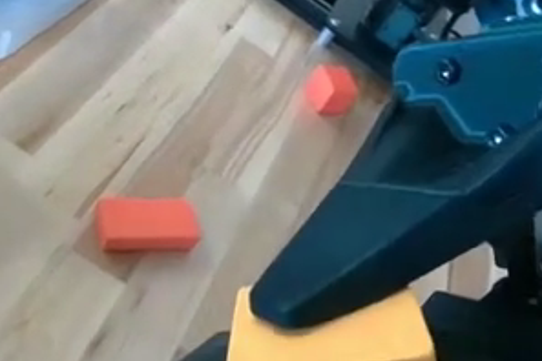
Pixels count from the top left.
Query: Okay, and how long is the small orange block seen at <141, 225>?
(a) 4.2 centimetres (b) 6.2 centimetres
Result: (b) 6.2 centimetres
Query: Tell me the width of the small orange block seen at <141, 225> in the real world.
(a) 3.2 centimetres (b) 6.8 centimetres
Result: (a) 3.2 centimetres
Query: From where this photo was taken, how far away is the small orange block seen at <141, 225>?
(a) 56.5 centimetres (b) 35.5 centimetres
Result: (b) 35.5 centimetres
